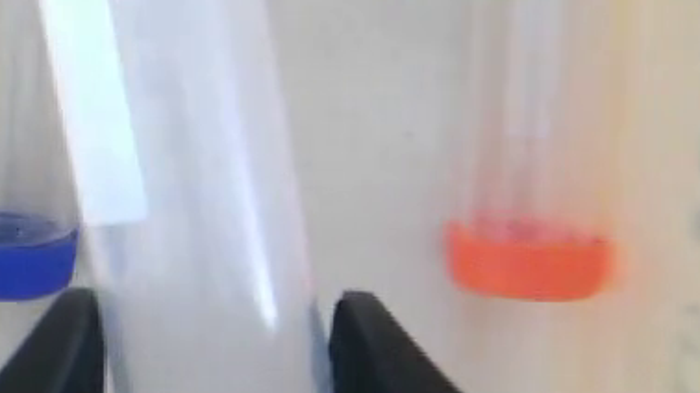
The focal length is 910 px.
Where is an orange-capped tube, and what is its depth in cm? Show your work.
Position in the image: (171, 80)
Opposite edges: (54, 84), (271, 41)
Apparent span = √((271 - 54)² + (84 - 41)²) = 221 px
Real span ≈ 2.8 cm
Distance = focal length · real span / apparent span = 910 · 2.8 / 221 = 11.5 cm
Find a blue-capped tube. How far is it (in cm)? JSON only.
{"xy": [4, 251], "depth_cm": 20.4}
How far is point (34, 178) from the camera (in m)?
0.23
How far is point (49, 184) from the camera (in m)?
0.23
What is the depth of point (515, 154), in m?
0.21
